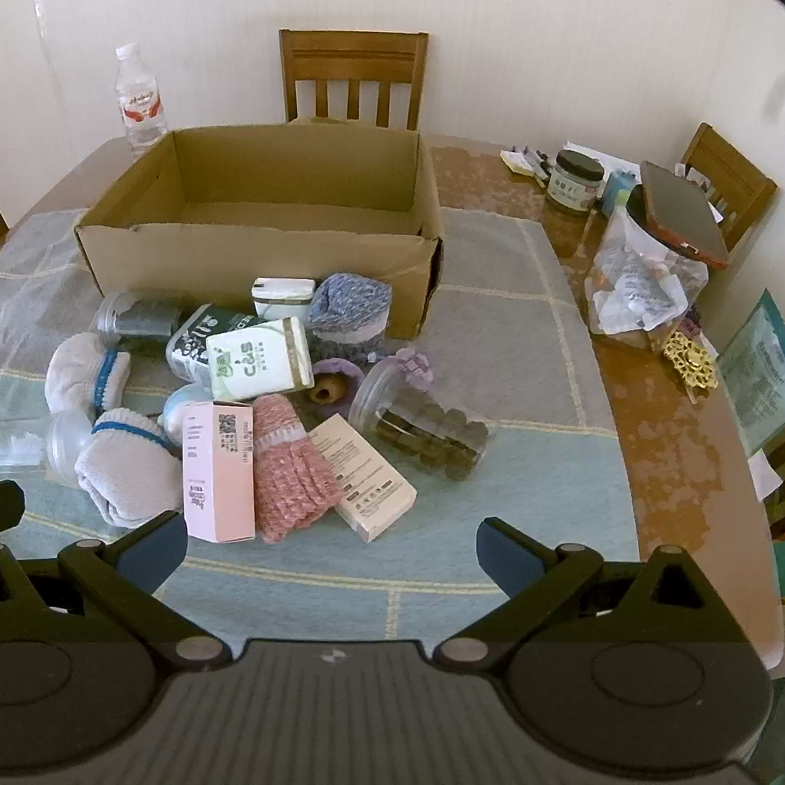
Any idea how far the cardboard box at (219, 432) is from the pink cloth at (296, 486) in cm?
5.2 centimetres.
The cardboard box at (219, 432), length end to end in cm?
7.8 centimetres.
